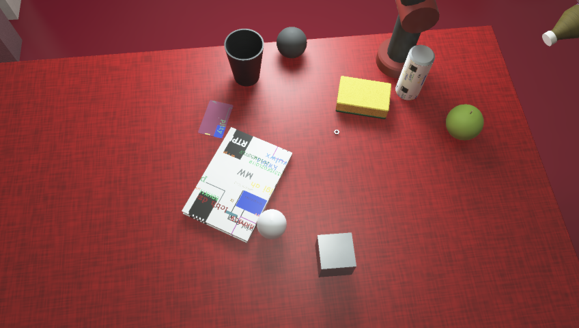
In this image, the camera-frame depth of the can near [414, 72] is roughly 102.8 centimeters.
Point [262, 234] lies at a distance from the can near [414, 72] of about 45.1 centimeters.
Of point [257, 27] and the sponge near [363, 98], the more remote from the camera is point [257, 27].
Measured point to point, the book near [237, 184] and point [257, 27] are 118.7 centimeters apart.
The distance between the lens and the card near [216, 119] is 108.8 centimeters.
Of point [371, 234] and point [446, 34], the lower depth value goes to point [371, 234].
